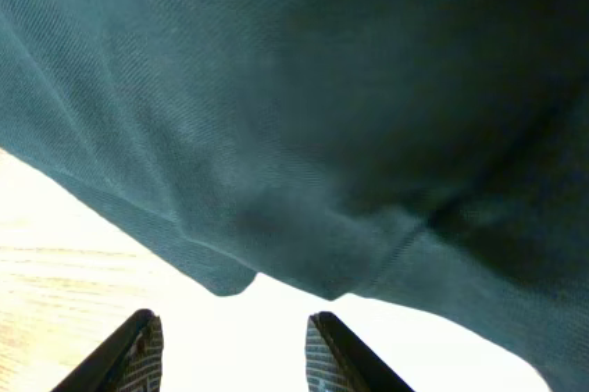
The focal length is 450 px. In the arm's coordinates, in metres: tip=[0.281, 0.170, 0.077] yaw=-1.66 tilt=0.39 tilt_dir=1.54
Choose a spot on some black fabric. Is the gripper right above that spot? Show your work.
Black fabric: at (354, 103)
Going straight down, the gripper lands at: (319, 177)
Error right in the image ≈ 0.009 m
Error up in the image ≈ 0.028 m
Image right, in the arm's axes = (cos(yaw), sin(yaw)) = (cos(-1.66), sin(-1.66)) = (-0.089, -0.996)
Image up, in the arm's axes = (-sin(yaw), cos(yaw)) = (0.996, -0.089)
Move = error right * image right + error up * image up = 0.009 * (-0.089, -0.996) + 0.028 * (0.996, -0.089) = (0.027, -0.011) m
Target = tip + move = (0.281, 0.170) + (0.027, -0.011) = (0.308, 0.159) m
Distance to move = sqrt(0.027^2 + (-0.011)^2) = 0.029 m
Lined up (within 0.02 m)? 0.029 >= 0.02, so no
